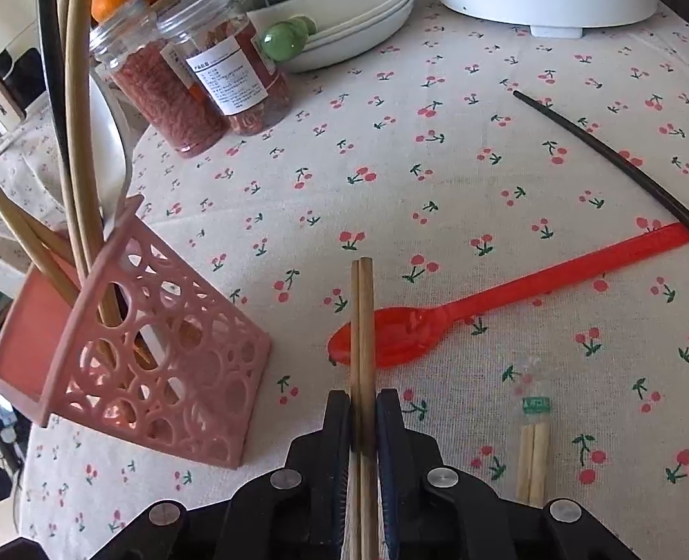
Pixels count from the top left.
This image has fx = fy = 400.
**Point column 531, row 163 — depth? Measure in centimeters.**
About 18.4 cm.

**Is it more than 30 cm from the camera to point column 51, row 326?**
No.

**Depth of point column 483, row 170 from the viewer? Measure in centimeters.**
About 19.3 cm.

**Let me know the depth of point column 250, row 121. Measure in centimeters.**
About 28.3 cm.

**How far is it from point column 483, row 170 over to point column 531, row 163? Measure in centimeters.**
About 2.6 cm.

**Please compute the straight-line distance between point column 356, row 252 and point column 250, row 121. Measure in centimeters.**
About 16.1 cm.

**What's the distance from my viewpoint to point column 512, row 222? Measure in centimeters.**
About 17.2 cm.

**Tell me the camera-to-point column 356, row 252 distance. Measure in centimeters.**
About 19.6 cm.

